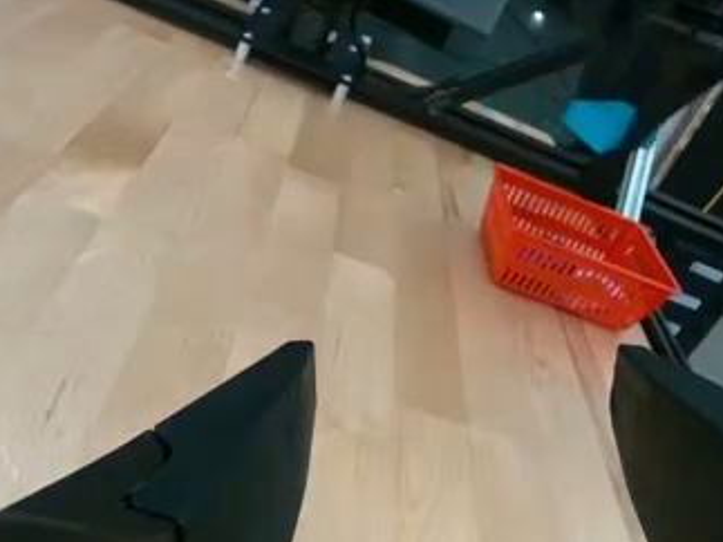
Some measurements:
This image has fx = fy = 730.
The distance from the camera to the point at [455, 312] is 51.0 centimeters.
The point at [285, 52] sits 73.7 centimeters from the camera.
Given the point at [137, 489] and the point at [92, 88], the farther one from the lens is the point at [92, 88].
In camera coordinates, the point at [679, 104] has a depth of 42.1 centimeters.
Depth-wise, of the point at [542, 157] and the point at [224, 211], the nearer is the point at [224, 211].
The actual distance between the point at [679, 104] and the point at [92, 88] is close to 41.8 centimeters.
